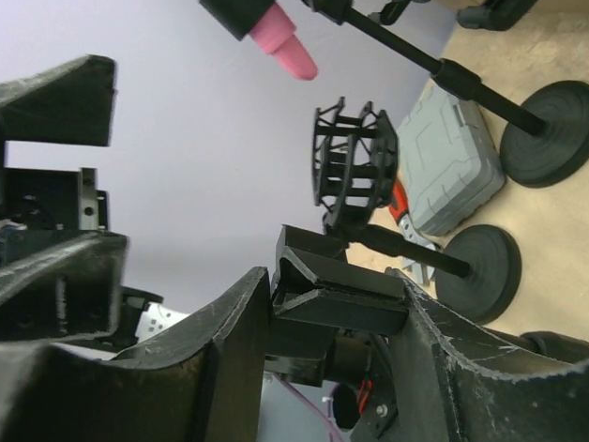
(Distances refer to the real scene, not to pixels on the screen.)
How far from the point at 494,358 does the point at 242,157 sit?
2.198ft

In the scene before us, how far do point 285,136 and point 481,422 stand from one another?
67.8 centimetres

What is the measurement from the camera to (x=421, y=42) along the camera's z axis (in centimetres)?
68.4

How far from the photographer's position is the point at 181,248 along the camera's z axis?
29.94 inches

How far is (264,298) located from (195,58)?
23.60 inches

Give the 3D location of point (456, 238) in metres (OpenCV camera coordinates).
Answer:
(0.183, 0.020, 0.446)

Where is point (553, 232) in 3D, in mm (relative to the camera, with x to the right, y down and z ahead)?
(238, 10, 351)

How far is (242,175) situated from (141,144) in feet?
0.547

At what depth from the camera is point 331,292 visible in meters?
0.116

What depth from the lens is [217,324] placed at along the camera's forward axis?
9.4 centimetres

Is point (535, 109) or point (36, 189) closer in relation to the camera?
point (36, 189)

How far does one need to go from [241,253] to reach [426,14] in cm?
53.3

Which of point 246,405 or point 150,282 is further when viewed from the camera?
point 150,282

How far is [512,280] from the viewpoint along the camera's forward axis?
367 millimetres

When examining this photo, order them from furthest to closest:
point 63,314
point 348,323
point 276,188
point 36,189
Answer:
point 276,188
point 36,189
point 63,314
point 348,323

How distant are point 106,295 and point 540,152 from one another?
15.07 inches

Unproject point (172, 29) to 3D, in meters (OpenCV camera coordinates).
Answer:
(-0.179, -0.283, 0.623)

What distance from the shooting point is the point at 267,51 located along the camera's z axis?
1.030 ft

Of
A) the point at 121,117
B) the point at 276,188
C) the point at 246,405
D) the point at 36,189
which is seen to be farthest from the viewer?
the point at 276,188

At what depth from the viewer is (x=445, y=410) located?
7.2 cm

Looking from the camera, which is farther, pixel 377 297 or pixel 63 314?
pixel 63 314

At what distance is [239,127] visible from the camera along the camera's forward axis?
0.692 m

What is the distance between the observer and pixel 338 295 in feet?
0.381
